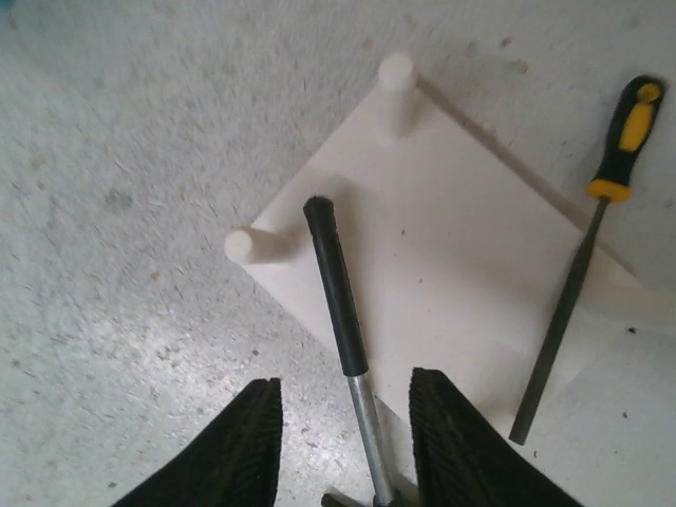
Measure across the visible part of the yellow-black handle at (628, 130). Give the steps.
Actual size ~ 6.1 cm
Edge pixels: (606, 198), (647, 75)
Size in the image = sqrt((647 - 606)**2 + (198 - 75)**2) = 130 px
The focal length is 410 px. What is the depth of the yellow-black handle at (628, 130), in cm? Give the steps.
Depth = focal length * actual size / size in the image = 410 * 6.1 / 130 = 19.2 cm
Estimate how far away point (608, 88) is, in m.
0.198
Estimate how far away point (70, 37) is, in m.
0.225
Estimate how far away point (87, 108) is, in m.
0.223
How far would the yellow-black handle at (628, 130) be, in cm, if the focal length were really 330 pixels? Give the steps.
Depth = focal length * actual size / size in the image = 330 * 6.1 / 130 = 15.5 cm
